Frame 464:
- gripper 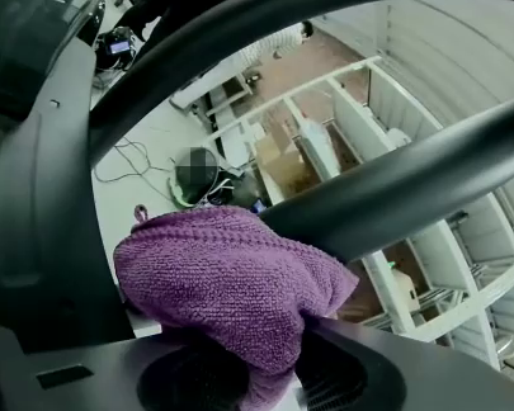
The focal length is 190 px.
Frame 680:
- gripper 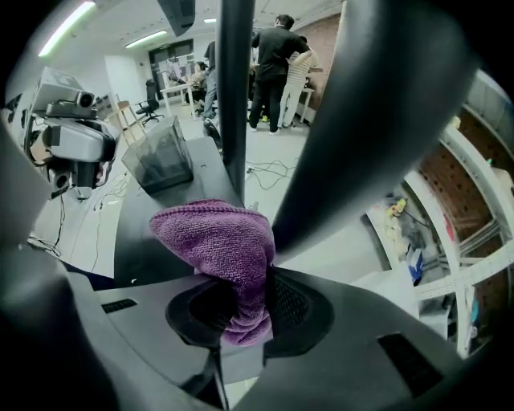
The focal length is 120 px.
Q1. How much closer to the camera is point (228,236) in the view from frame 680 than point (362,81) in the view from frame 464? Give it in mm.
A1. 2032 mm

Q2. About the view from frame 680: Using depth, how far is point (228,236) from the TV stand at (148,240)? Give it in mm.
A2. ~156 mm

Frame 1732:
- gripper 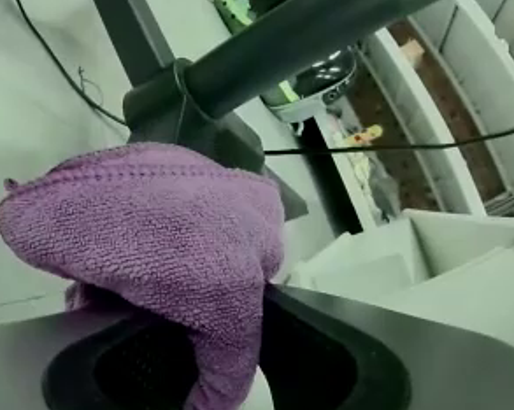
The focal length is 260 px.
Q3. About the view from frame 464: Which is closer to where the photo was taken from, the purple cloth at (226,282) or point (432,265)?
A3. The purple cloth at (226,282)

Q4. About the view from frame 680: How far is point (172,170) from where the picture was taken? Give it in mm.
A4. ~182 mm

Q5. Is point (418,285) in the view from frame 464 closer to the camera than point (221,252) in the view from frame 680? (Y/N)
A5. N

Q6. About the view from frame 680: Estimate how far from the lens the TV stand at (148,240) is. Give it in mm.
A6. ~143 mm

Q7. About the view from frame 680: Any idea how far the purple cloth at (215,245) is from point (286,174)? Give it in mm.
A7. ~1229 mm

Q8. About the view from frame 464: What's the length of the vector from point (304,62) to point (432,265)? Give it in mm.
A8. ~3195 mm

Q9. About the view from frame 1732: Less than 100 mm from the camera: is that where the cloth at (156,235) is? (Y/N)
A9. Y

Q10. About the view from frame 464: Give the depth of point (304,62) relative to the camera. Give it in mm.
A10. ~2635 mm

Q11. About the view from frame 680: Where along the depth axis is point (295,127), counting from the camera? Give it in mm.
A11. ~2082 mm

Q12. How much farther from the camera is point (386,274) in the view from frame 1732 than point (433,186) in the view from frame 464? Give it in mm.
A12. 430 mm

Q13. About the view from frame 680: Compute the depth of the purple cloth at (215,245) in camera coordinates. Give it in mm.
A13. ~75 mm

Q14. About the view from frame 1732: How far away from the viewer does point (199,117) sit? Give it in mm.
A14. ~193 mm

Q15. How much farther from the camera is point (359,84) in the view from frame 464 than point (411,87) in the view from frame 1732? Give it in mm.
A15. 1167 mm

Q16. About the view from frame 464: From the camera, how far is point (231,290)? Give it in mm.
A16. ~71 mm

